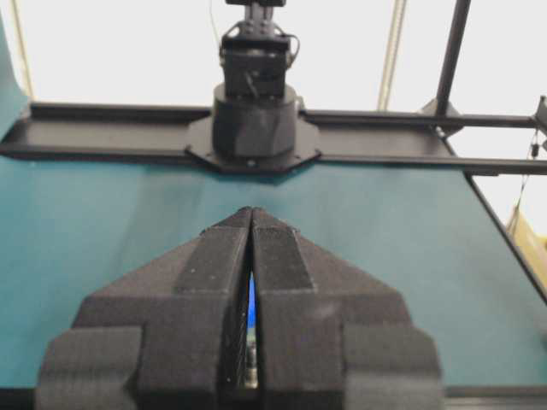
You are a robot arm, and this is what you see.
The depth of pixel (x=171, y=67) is 1252 millimetres.
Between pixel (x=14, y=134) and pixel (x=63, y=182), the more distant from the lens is pixel (x=14, y=134).
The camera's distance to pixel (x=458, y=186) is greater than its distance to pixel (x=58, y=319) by 242 millimetres.
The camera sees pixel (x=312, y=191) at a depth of 751 millimetres.
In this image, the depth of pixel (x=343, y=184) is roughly 772 millimetres.
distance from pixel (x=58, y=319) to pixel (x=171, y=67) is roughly 841 millimetres
